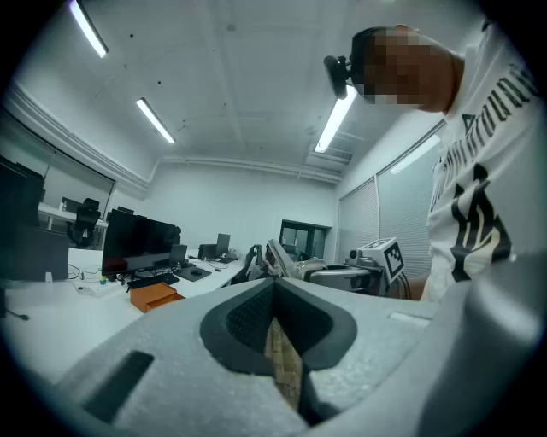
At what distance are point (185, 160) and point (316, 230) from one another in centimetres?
394.3

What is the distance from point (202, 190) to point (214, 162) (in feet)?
2.624

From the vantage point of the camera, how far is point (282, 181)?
10.336ft

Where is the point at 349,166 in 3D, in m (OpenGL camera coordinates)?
(1.618, 1.075, -2.474)

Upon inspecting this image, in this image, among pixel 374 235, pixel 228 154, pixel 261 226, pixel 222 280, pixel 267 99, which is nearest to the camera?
pixel 222 280

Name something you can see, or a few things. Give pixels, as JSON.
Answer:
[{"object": "orange box", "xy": [154, 296]}]

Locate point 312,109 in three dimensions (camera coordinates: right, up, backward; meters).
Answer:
(0.703, 1.981, -1.940)

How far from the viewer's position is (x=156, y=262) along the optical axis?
2.589 feet

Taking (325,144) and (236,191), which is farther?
(236,191)

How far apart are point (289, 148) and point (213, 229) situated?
271.9 cm

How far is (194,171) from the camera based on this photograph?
3189 mm

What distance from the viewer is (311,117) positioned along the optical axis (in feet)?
6.903

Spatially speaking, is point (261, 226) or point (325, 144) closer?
point (325, 144)

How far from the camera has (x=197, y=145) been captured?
3107mm

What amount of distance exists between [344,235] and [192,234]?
3.442 metres

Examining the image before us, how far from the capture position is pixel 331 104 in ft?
5.782

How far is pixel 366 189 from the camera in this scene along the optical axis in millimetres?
1858

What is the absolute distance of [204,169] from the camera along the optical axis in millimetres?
3205
